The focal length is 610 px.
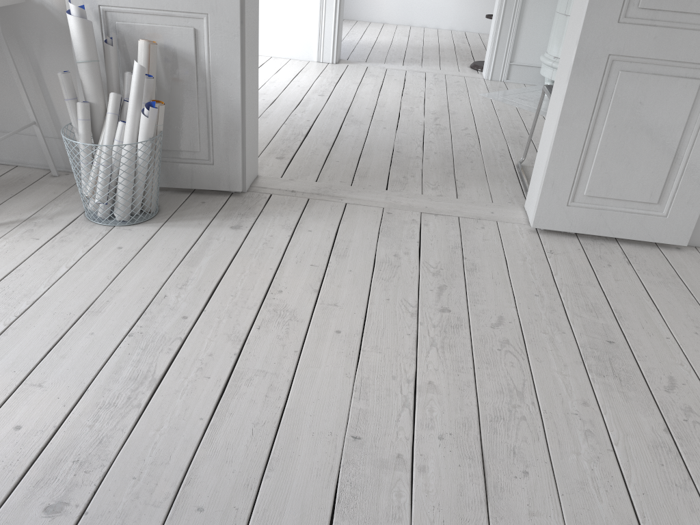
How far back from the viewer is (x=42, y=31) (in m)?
2.56

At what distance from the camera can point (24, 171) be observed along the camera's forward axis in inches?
111

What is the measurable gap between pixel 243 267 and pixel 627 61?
1.64m

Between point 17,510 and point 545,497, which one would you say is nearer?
point 17,510

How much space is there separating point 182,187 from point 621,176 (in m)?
1.89

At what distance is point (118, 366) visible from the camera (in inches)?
66.9

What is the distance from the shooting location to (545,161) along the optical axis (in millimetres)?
2601

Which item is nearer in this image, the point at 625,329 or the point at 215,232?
the point at 625,329

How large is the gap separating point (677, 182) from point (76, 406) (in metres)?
2.36

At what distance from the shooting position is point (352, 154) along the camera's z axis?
3.38 metres

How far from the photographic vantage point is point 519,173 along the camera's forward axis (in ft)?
10.9

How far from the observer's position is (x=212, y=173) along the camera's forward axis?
8.87 feet

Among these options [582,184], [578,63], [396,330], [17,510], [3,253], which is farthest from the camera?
[582,184]

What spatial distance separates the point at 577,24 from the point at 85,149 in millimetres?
1989

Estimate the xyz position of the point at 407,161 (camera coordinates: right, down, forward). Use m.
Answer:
(0.32, -0.55, 3.35)

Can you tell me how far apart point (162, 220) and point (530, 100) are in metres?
3.38

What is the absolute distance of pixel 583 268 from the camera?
2424mm

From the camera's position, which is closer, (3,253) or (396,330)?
(396,330)

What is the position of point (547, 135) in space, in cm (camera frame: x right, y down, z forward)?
(86, -55, 264)

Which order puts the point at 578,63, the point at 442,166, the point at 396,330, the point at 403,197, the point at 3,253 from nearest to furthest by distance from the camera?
the point at 396,330 → the point at 3,253 → the point at 578,63 → the point at 403,197 → the point at 442,166

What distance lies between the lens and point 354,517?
4.36 ft

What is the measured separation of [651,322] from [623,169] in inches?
27.7

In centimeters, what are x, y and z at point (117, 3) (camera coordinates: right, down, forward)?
(-90, -99, 235)
